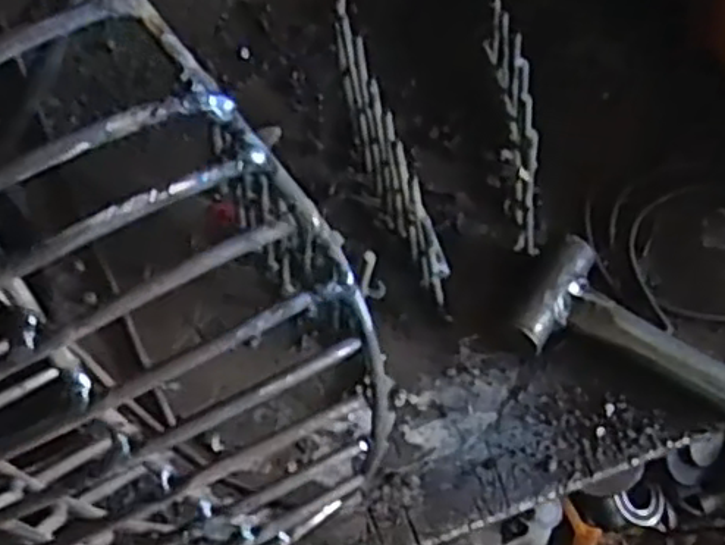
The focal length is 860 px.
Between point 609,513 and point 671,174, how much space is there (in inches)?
31.05

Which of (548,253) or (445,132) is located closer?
(548,253)

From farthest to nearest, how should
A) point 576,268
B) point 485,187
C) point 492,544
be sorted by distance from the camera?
point 492,544 → point 485,187 → point 576,268

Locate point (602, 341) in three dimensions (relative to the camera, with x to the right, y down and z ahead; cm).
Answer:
(13.3, 3.8, 46.2)

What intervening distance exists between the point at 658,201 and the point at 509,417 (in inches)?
6.76

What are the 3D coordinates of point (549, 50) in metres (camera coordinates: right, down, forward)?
(0.129, -0.153, 0.588)

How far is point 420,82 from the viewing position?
1.900 ft

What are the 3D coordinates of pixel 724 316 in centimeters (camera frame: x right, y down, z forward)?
(21.1, 2.5, 47.8)

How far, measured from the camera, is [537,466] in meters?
0.441

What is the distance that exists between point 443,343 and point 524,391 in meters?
0.053

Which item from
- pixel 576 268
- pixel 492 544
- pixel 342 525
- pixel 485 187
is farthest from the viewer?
pixel 492 544

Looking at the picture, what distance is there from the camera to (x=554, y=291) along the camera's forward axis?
0.467 m

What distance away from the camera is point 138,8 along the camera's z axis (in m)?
0.220

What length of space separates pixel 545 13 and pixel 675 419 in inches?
12.04

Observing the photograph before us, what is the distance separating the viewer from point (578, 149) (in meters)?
0.547

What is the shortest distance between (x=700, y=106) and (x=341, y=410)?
0.942 ft

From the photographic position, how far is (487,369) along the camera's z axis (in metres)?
0.475

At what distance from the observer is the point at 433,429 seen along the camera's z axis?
1.499 ft

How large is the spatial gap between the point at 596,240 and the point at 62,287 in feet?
1.015

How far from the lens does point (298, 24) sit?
2.002ft

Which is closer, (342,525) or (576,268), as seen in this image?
(342,525)

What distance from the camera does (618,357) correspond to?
1.546 feet

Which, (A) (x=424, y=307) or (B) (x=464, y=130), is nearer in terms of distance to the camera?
(A) (x=424, y=307)
